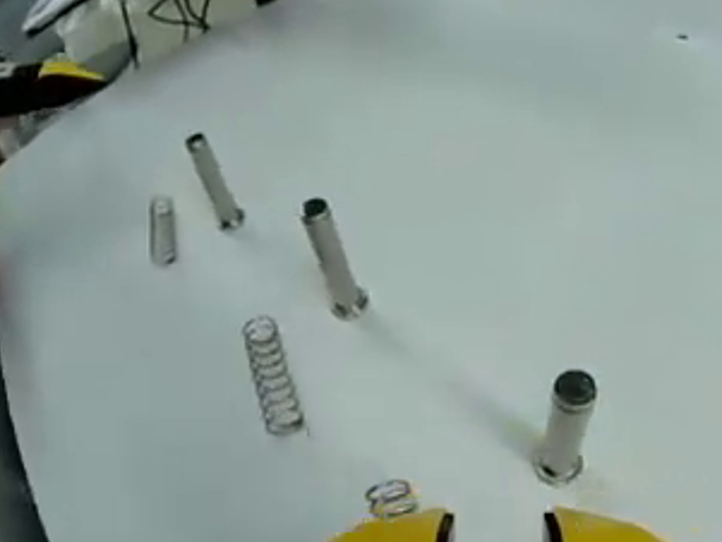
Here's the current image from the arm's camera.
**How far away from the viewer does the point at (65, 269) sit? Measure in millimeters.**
309 millimeters

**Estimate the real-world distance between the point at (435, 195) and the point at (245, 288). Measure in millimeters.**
111 millimeters

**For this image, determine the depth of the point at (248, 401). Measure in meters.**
0.206 meters

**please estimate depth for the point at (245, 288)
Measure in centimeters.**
25.2 centimeters

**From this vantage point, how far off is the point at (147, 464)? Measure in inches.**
7.7 inches

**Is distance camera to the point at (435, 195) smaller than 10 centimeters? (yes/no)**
no

